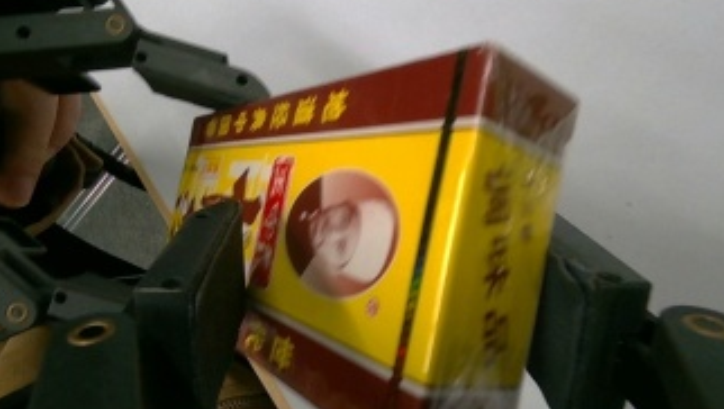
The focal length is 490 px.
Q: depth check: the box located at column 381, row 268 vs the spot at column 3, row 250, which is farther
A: the spot at column 3, row 250
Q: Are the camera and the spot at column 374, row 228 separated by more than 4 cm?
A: yes
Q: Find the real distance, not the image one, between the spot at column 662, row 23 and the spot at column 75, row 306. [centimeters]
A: 21.9 cm
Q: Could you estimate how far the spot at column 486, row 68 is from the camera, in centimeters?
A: 7.1 cm
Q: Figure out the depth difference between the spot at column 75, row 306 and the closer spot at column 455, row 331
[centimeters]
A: 5.2 cm
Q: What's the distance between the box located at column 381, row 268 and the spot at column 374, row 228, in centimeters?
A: 0.7 cm
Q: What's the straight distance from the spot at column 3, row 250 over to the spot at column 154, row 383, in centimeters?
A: 9.1 cm
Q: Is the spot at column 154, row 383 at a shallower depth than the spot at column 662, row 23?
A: yes
